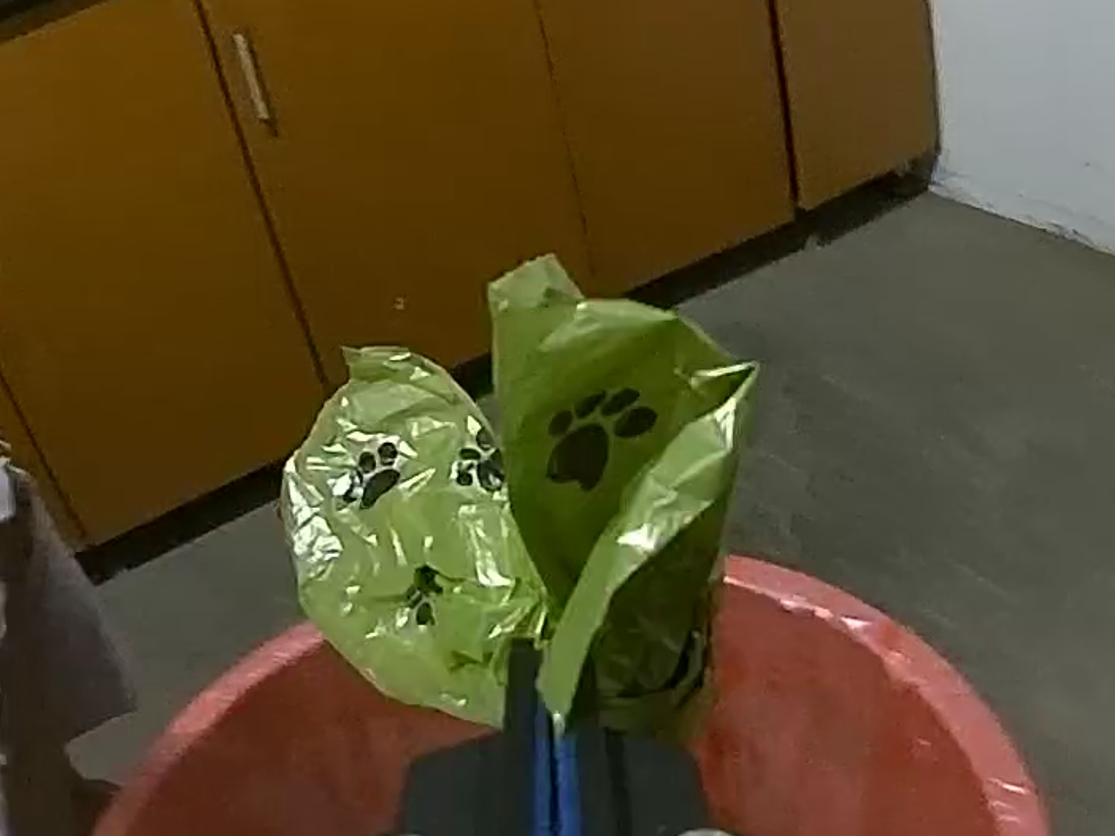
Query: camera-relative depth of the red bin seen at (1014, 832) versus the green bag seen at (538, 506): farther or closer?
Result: Farther
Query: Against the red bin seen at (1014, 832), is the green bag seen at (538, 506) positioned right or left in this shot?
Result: Left
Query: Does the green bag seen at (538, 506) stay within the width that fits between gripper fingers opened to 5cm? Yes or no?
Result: Yes
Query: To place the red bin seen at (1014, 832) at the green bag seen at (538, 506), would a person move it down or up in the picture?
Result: Up
